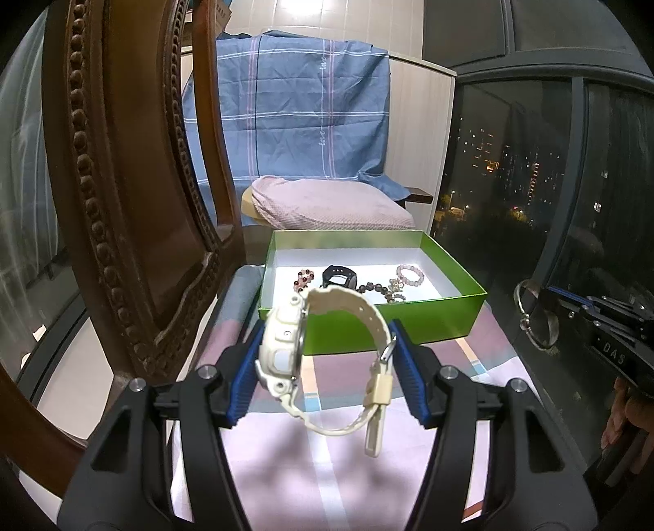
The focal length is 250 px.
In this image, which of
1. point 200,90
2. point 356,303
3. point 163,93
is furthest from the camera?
point 200,90

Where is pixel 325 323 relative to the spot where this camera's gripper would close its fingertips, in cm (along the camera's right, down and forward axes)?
(-0.1, 3.1, 12.0)

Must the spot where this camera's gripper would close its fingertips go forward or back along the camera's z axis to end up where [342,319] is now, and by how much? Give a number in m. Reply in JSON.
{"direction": "forward", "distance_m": 0.120}

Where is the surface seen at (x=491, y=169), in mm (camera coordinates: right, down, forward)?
(702, -381, 854)

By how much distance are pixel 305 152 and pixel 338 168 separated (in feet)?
0.519

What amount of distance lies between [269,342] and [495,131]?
1.161 m

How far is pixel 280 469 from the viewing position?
0.497 ft

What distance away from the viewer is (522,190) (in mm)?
696

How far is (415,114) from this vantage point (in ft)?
3.291

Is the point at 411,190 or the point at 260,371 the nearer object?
the point at 260,371

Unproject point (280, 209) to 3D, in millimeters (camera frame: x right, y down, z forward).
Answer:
(-94, -100, 499)

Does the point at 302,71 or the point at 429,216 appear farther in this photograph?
the point at 429,216

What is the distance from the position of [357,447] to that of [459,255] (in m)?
1.151

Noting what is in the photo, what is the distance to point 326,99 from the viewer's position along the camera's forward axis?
916 millimetres

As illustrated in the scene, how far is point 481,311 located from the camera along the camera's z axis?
0.342 m

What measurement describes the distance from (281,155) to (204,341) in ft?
2.992

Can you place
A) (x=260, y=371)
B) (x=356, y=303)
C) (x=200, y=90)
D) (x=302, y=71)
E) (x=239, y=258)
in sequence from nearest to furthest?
1. (x=260, y=371)
2. (x=356, y=303)
3. (x=200, y=90)
4. (x=239, y=258)
5. (x=302, y=71)

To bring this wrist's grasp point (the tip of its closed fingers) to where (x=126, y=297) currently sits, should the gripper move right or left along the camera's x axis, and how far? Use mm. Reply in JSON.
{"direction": "left", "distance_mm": 130}

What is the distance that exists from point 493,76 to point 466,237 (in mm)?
772

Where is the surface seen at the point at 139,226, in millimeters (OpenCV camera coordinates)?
(-138, -24, 147)

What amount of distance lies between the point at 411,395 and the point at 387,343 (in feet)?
0.103

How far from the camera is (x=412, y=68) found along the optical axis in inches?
34.92

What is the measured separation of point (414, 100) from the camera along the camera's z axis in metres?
0.969

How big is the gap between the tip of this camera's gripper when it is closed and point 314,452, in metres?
0.138

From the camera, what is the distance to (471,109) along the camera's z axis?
2.939ft

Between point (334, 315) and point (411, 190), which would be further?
point (411, 190)

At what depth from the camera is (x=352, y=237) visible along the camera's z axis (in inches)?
16.88
